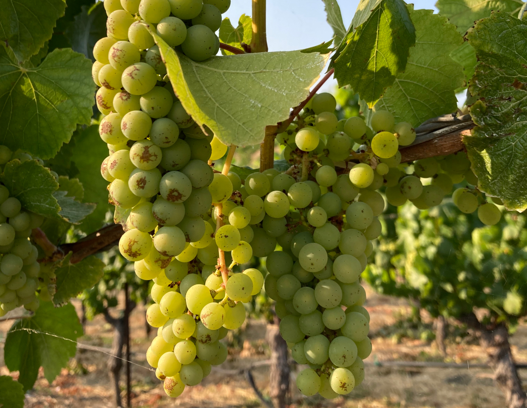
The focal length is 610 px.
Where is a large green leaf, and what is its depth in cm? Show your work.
Pixel: (241, 88)
Endpoints: (175, 90), (314, 82)
Apparent span = √((314 - 175)² + (90 - 82)²) = 139 px
True span ≈ 5.9 cm
Depth = focal length × true span / apparent span = 610 × 5.9 / 139 = 25.9 cm
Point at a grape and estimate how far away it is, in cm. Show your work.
Pixel: (139, 78)
Endpoints: (123, 83), (155, 72)
Apparent span = √((155 - 123)² + (83 - 72)²) = 34 px
True span ≈ 1.4 cm
Depth = focal length × true span / apparent span = 610 × 1.4 / 34 = 25.1 cm
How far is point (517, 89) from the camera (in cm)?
32.5
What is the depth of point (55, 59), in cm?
38.3
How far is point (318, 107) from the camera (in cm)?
34.0
